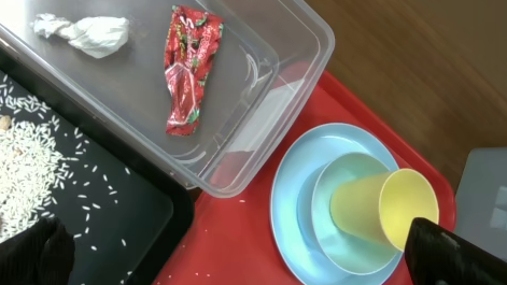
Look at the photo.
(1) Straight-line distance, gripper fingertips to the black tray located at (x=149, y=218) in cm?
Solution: 24.7 centimetres in a straight line.
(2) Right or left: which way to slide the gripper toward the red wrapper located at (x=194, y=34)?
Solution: Left for the red wrapper.
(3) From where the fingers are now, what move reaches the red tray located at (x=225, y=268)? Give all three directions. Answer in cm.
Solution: The move is 1.3 centimetres to the left, 21.1 centimetres down and 16.5 centimetres forward.
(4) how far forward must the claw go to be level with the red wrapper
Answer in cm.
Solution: Looks like 28.9 centimetres.
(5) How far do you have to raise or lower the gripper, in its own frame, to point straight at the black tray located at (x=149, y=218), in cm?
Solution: For the arm to point straight at the black tray located at (x=149, y=218), its up/down shift in the tool frame is 15.6 centimetres down.
